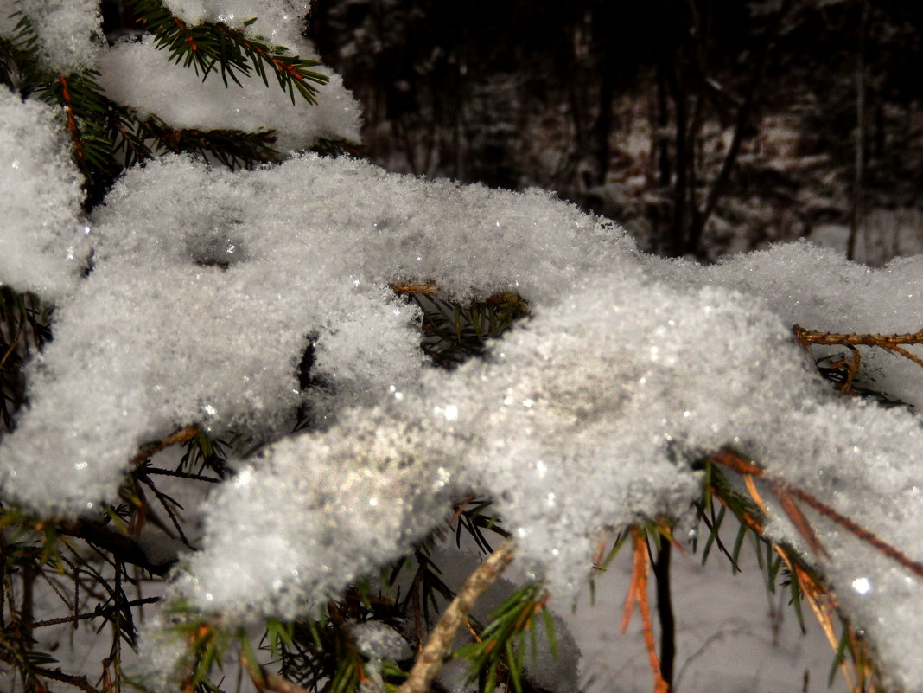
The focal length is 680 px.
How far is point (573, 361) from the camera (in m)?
0.189
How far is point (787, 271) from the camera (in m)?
0.298
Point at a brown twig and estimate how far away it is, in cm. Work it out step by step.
Position in the image: (165, 444)
Opposite edges: (131, 460), (198, 426)
Apparent size = sqrt((198 - 131)**2 + (460 - 426)**2) = 75 px
Actual size ~ 2.2 cm
Distance from the camera = focal length * actual size / apparent size = 680 * 2.2 / 75 = 19.9 cm
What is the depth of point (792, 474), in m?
0.179
